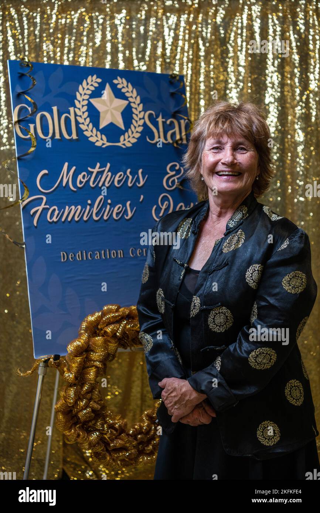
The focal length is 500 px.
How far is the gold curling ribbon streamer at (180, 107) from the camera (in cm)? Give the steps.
Endpoints: (180, 74), (180, 146)
Physical size ~ 31.4 cm
Size in the image = 146 - 74 = 72 px
Depth = focal length * physical size / size in the image = 500 * 31.4 / 72 = 218.1 cm
